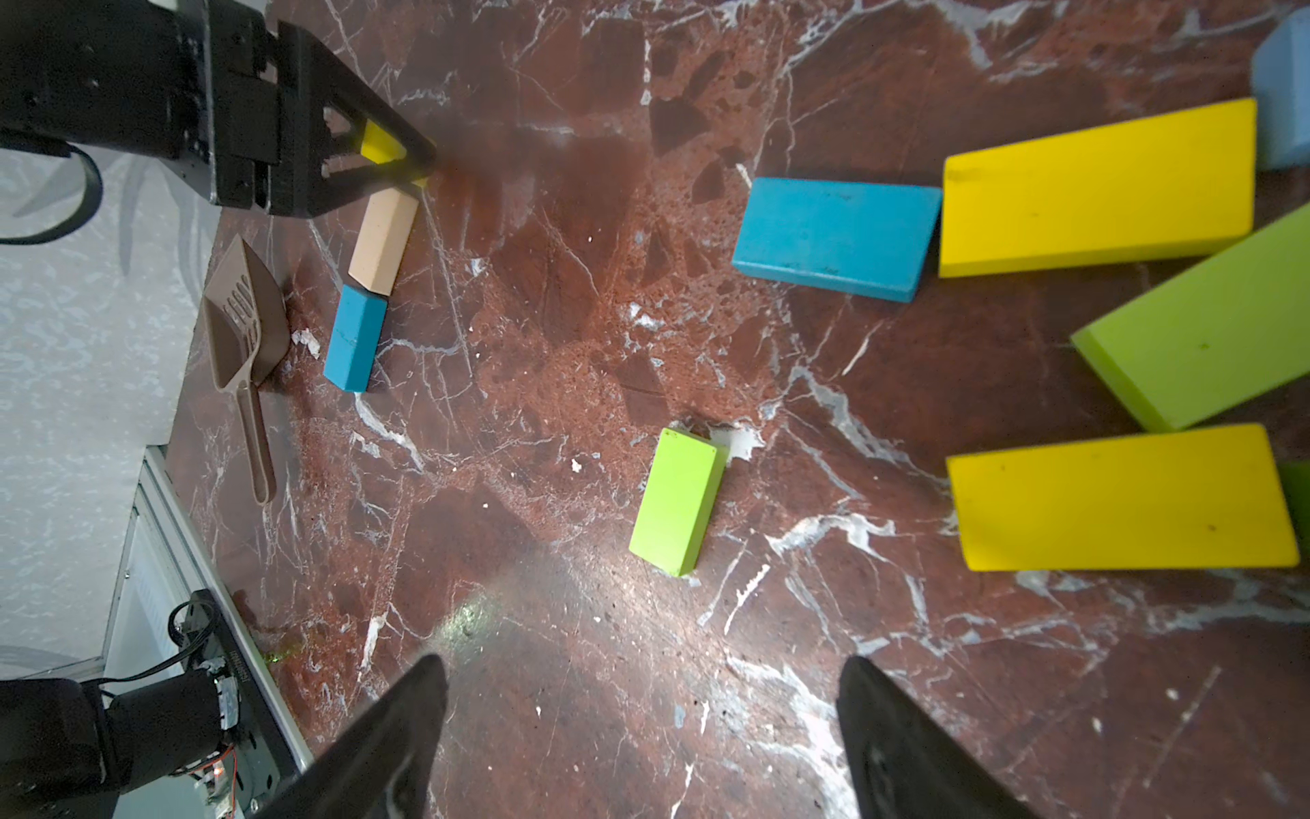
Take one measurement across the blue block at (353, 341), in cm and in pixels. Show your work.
Real span ≈ 6.1 cm
Edge pixels: (342, 390), (366, 291)
Apparent span = √((366 − 342)² + (390 − 291)²) = 102 px
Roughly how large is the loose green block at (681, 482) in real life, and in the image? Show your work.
Real span ≈ 5.0 cm
Edge pixels: (657, 566), (696, 436)
Apparent span = √((696 − 657)² + (566 − 436)²) = 136 px
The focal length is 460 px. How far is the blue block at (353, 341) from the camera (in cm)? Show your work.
Distance = focal length × real span / apparent span = 460 × 6.1 / 102 = 27.5 cm
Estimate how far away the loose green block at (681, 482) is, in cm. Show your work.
Distance = focal length × real span / apparent span = 460 × 5.0 / 136 = 16.9 cm
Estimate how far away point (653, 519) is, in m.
0.183
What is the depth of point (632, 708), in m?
0.199
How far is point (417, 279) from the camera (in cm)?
28.5
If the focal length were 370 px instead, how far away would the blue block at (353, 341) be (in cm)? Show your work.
Distance = focal length × real span / apparent span = 370 × 6.1 / 102 = 22.1 cm
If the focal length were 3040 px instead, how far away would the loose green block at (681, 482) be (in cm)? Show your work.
Distance = focal length × real span / apparent span = 3040 × 5.0 / 136 = 111.8 cm
